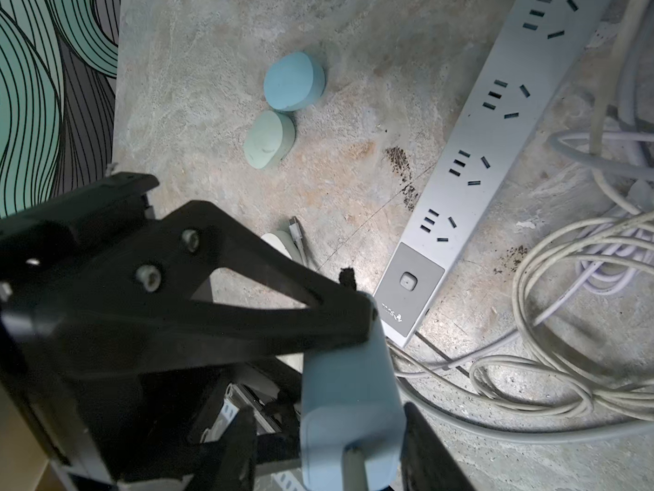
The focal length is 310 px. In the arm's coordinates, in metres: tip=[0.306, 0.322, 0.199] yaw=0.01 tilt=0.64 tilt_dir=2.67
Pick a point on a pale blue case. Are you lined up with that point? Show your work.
Pale blue case: pixel (347, 398)
Going straight down, the gripper lands at: (321, 421)
Error right in the picture ≈ 0.011 m
Error up in the picture ≈ 0.015 m
Picture right, in the arm's axes = (cos(yaw), sin(yaw)) = (cos(0.01), sin(0.01)) = (1.000, 0.010)
Picture up, in the arm's axes = (-sin(yaw), cos(yaw)) = (-0.010, 1.000)
Move = error right × picture right + error up × picture up = 0.011 × (1.000, 0.010) + 0.015 × (-0.010, 1.000) = (0.011, 0.015) m
New position = tip + move = (0.306, 0.322) + (0.011, 0.015) = (0.317, 0.337) m
Distance to move = √(0.011² + 0.015²) = 0.019 m
Lined up (within 0.02 m)? 0.019 < 0.02, so yes
